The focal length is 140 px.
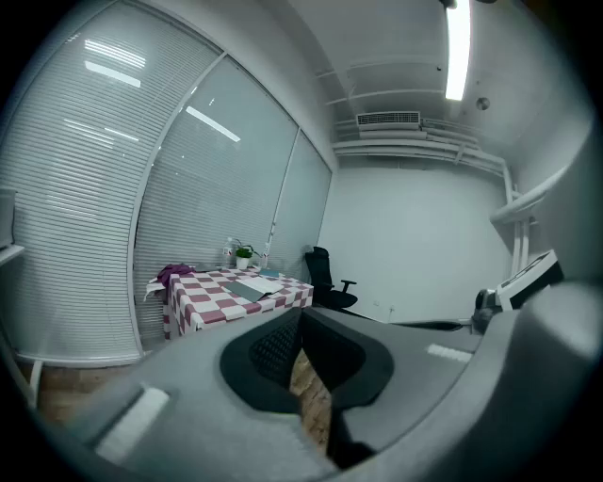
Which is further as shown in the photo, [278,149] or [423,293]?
[423,293]

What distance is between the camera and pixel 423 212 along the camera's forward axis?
1.83m

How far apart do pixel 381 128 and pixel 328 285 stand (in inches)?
92.79

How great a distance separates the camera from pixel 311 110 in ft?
5.08

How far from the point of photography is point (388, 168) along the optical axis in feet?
7.00

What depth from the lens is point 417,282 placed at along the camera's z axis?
1.76 meters

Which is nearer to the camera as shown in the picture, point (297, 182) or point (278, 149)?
point (278, 149)

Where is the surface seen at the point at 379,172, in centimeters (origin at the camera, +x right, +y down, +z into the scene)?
(138.0, -118.8, 219.7)

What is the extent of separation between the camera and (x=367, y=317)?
200.2cm

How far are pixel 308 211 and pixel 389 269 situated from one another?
1528mm

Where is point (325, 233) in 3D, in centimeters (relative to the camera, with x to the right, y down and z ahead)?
(41.7, -9.8, 241.3)

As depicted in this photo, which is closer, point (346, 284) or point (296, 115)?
point (296, 115)

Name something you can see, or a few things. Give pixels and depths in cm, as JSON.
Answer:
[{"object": "notebook", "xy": [256, 283], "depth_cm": 80.4}, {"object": "worktop", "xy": [203, 294], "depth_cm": 53.9}]

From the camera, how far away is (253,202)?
1190mm

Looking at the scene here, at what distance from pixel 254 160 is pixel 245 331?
1.31 meters

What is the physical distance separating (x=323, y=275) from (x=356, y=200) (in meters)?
1.36

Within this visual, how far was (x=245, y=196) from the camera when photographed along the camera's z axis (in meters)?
1.10

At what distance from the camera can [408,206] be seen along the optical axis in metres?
1.94
